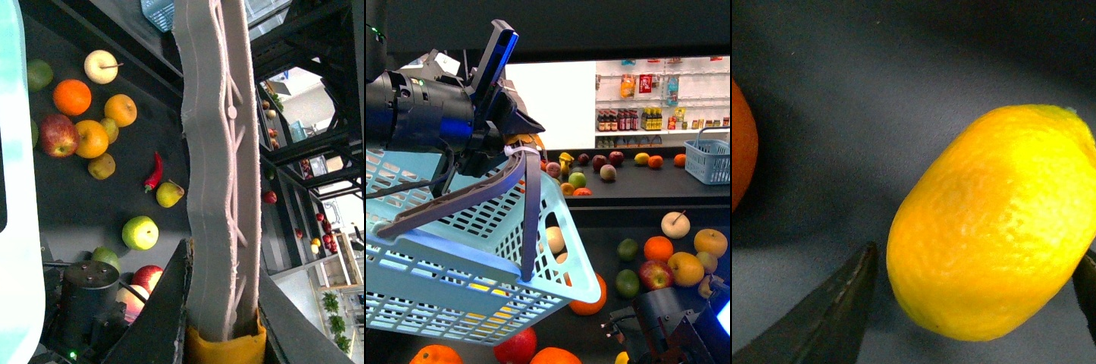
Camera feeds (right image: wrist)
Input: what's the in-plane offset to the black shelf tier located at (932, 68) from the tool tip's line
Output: Left: 1.4 cm; up: 4.8 cm
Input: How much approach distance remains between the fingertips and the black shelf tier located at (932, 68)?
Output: 6.2 cm
